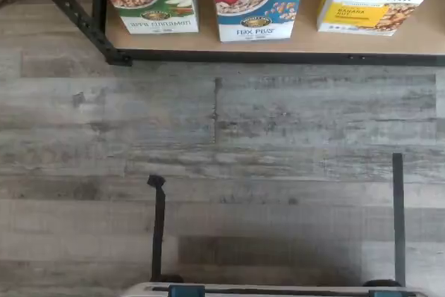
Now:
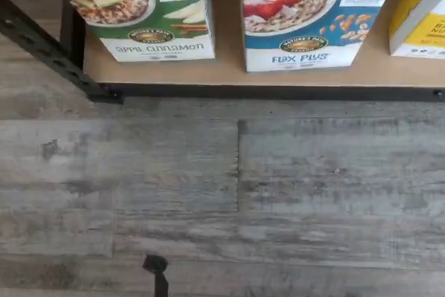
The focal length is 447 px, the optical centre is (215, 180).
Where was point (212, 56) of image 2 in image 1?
[196, 30]
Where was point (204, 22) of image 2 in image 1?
[191, 6]
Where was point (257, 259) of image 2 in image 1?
[228, 176]
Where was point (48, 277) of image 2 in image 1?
[79, 192]
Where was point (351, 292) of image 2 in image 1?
[293, 197]
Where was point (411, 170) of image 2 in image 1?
[335, 113]
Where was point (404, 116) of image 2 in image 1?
[331, 75]
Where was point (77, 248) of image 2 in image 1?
[99, 170]
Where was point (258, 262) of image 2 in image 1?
[229, 178]
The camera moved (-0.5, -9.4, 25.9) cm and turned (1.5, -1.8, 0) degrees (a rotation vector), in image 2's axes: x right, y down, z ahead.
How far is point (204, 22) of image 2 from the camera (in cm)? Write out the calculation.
Same point in image 1: (191, 6)
Lens distortion: small
Corrected for the turn = (191, 6) rotated by (-1.5, 1.8, 0) degrees = (205, 20)
Shift in y = 20 - 22 = -2 px, too small to triangulate
Depth by eye ~ 46.5 cm
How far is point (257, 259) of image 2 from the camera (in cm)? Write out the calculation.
Same point in image 1: (228, 176)
Lens distortion: small
Corrected for the turn = (228, 176) rotated by (-1.5, 1.8, 0) degrees = (242, 188)
Shift in y = 188 - 259 = -71 px
Pixels from centre = 188 - 180 = 8 px
Depth = (focal length * move down - pixels from centre * move ahead) / shift = (447 * (-9.4) - 8 * 25.9) / (-71) = (-4201.8 - 207.2) / (-71) = -4409 / (-71) = 62.1 cm
